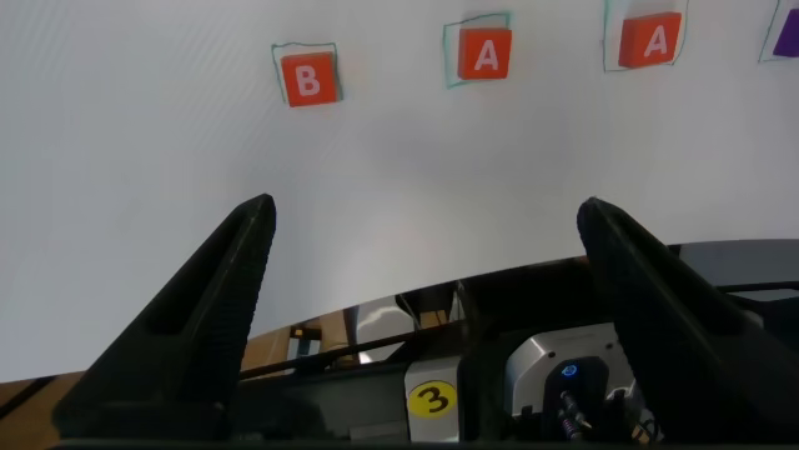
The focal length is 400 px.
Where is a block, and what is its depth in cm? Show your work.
Pixel: (651, 31)
Edge pixels: (622, 40), (677, 40)
Size in pixels = 677 - 622 = 55 px
Physical size ~ 3.4 cm
Distance = focal length * physical size / size in pixels = 400 * 3.4 / 55 = 24.7 cm
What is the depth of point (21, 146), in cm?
26.3
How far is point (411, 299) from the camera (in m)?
0.41
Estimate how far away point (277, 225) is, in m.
0.31
